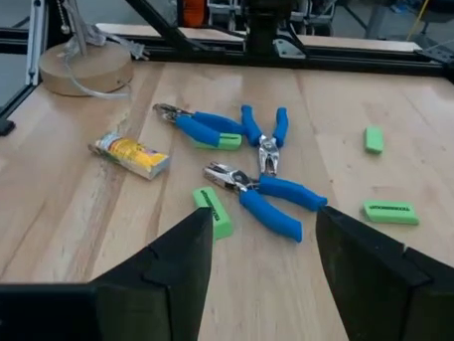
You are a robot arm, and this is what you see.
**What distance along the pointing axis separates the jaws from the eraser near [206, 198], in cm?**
about 20 cm

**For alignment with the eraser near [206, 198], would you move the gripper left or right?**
left

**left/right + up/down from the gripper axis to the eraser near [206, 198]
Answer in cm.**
left by 4 cm and down by 9 cm

